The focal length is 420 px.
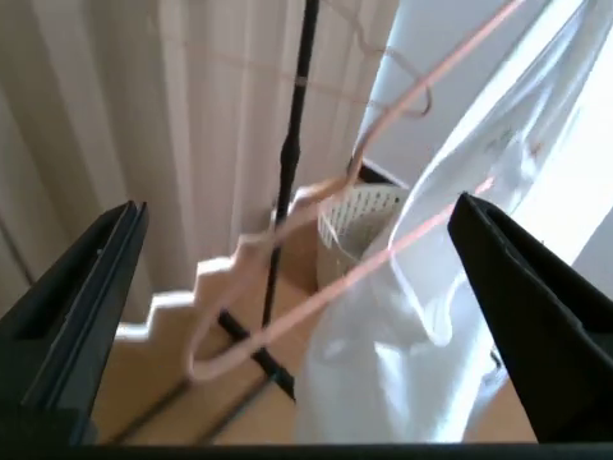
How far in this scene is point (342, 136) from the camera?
1.622m

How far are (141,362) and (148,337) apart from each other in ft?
0.286

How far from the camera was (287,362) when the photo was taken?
4.375 ft

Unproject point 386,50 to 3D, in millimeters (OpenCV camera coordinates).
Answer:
(276, -632, 1483)

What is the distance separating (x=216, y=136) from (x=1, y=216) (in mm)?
511

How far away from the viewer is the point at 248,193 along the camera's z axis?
51.28 inches

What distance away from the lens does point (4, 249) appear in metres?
0.739

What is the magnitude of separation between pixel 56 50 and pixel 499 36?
3.942ft

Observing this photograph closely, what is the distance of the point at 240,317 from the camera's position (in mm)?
1422

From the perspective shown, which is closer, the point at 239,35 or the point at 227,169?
the point at 239,35

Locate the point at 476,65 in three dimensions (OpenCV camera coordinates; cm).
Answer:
(53.3, -51.8, 135.4)

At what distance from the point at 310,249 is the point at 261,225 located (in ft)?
0.924

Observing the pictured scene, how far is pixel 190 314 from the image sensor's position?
1.412 m

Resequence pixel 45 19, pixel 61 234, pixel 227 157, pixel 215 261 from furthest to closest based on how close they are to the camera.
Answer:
1. pixel 215 261
2. pixel 227 157
3. pixel 61 234
4. pixel 45 19

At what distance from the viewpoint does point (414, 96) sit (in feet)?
5.001

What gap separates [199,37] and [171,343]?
943 millimetres

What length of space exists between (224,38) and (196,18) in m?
0.093

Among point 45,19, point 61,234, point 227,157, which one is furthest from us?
point 227,157

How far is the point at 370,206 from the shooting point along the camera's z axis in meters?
1.473

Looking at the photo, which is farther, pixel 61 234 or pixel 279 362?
pixel 279 362

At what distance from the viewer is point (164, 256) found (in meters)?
1.143

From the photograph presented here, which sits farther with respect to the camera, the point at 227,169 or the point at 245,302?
the point at 245,302

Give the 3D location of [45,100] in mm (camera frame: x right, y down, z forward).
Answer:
(-436, -217, 648)
